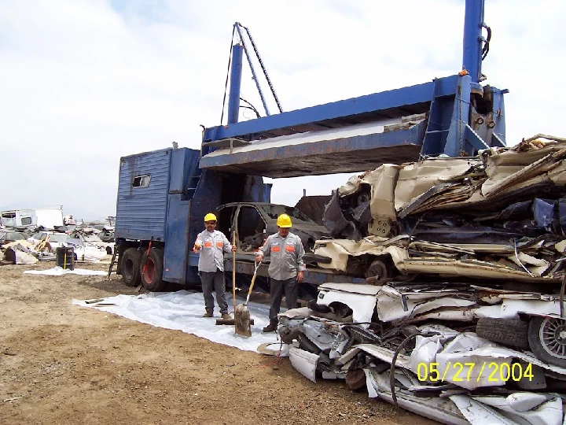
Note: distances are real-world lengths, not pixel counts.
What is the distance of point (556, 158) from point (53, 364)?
16.5ft

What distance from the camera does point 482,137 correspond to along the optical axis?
6098 millimetres

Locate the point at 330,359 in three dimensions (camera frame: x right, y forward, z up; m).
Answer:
(0.44, 4.54, -1.36)

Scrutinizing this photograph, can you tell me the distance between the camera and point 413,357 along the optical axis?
151 inches

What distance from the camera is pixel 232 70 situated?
11.1m

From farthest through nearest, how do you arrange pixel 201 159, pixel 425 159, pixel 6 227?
pixel 6 227 > pixel 201 159 > pixel 425 159

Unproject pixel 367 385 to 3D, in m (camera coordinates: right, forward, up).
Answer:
(0.69, 4.02, -1.41)

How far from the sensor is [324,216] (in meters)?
6.16

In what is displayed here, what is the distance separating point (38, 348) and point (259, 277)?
4.04 metres

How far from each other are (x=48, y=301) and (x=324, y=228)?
5.19 meters

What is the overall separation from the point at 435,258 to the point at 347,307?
1.28 metres

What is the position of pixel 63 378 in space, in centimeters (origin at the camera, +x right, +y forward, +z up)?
(-202, 451, -152)

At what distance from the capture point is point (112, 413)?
12.2ft

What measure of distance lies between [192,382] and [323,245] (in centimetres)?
230

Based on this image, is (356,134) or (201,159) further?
(201,159)

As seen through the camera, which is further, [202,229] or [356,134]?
[202,229]

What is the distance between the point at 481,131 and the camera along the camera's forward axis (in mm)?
6086

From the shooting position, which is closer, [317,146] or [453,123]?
[453,123]

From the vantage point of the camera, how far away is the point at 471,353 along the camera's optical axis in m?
3.57

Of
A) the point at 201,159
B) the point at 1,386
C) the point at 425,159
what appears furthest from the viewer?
the point at 201,159

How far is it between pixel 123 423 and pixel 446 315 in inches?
108

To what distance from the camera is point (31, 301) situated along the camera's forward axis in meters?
8.84

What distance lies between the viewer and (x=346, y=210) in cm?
596
